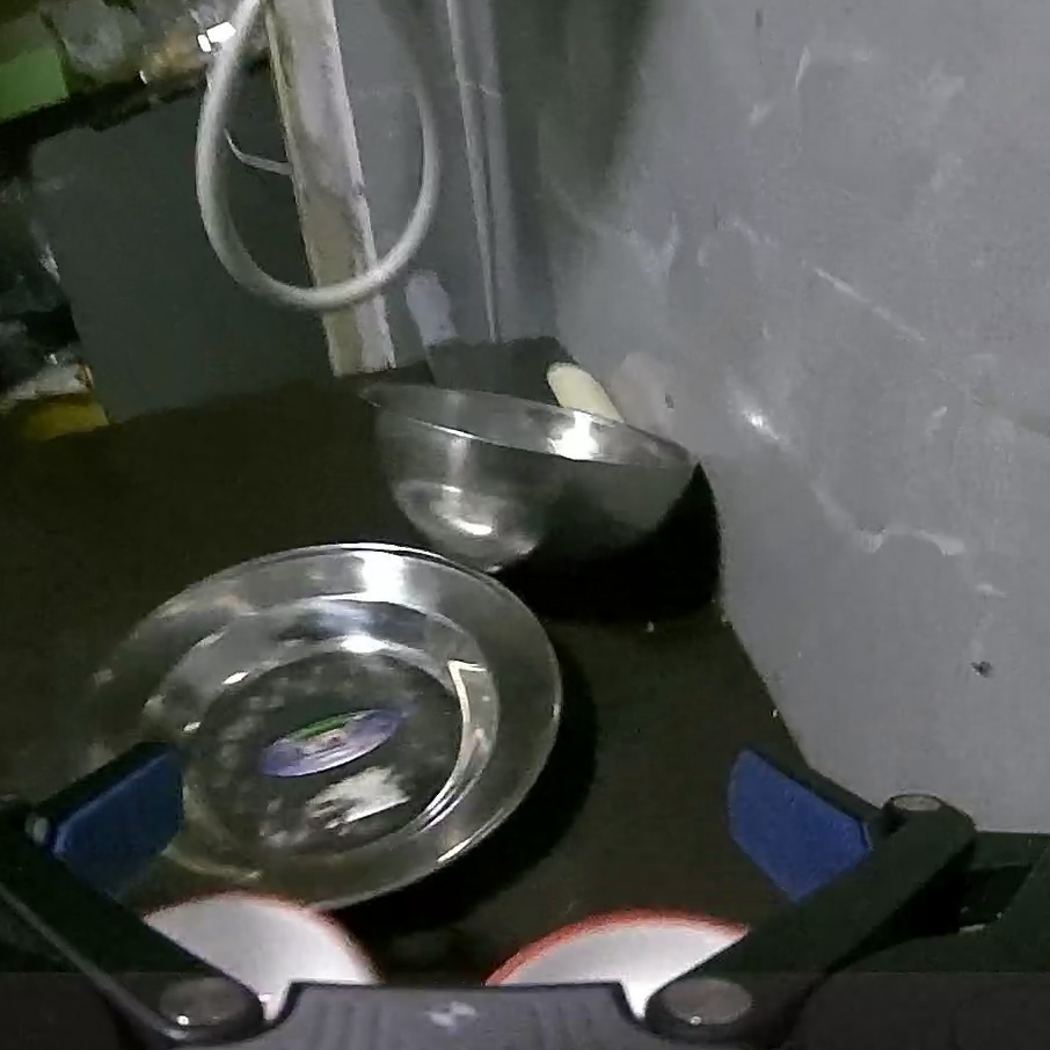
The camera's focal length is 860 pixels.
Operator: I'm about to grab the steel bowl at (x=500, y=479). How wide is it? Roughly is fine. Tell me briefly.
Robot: To grasp the steel bowl at (x=500, y=479), the gripper must open about 10 centimeters.
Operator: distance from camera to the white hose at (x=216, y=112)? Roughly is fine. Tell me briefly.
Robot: The range from the camera to the white hose at (x=216, y=112) is 50 centimeters.
